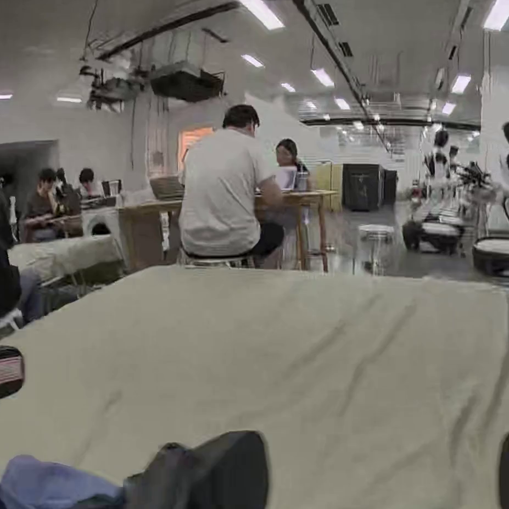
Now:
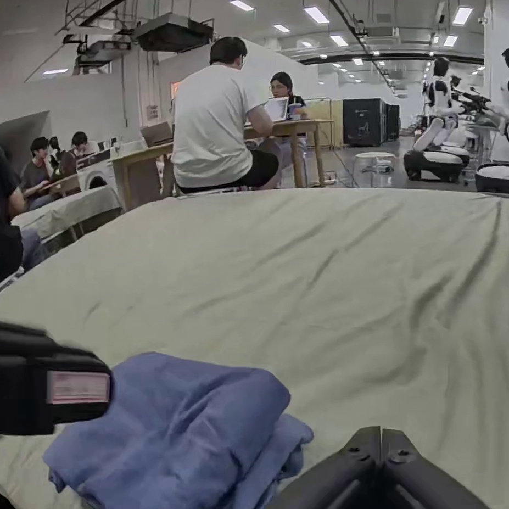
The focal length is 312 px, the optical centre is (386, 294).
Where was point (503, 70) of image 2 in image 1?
[502, 144]
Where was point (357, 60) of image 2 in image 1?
[358, 124]
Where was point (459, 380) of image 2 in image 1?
[498, 508]
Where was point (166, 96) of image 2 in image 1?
[174, 147]
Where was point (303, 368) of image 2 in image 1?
[355, 505]
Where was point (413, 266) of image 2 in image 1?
[441, 383]
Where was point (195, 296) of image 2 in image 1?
[226, 407]
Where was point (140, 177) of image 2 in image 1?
[143, 228]
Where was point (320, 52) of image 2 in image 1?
[324, 114]
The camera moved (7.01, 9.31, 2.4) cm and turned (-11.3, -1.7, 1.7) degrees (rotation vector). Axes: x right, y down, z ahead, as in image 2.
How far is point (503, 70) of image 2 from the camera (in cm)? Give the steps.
In image 1: (502, 144)
Lens distortion: too large to triangulate
Estimated depth ≈ 440.6 cm
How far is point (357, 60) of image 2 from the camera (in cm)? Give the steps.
In image 1: (358, 124)
Lens distortion: too large to triangulate
Estimated depth ≈ 634.7 cm
